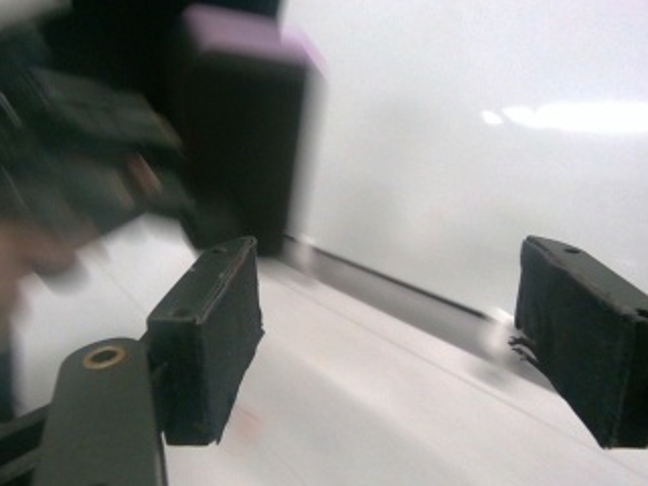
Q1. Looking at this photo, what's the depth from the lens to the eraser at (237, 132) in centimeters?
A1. 16.5

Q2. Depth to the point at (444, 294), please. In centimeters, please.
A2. 24.5

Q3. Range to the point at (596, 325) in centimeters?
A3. 7.3

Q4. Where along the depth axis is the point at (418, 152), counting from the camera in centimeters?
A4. 27.2

